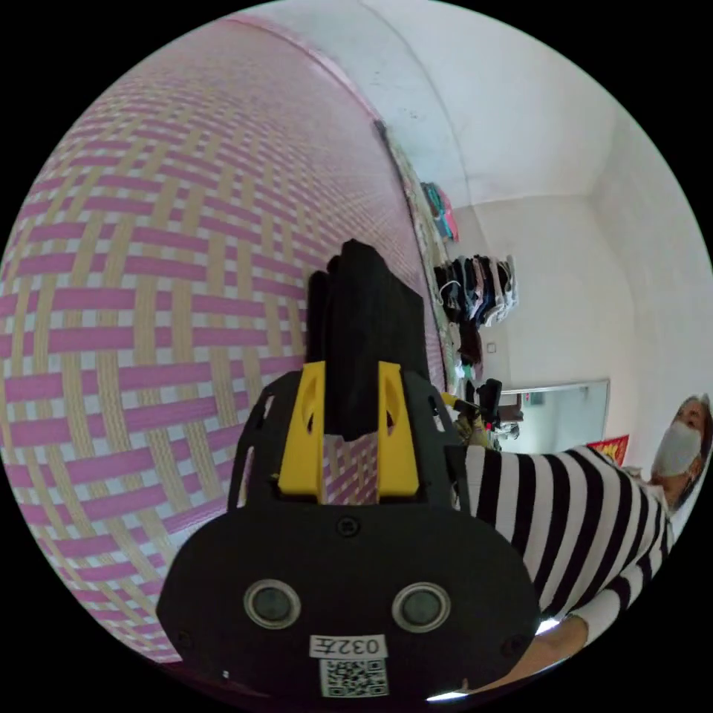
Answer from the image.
Find the depth of pixel (317,264). Report lengths in m. Digits only.
0.313
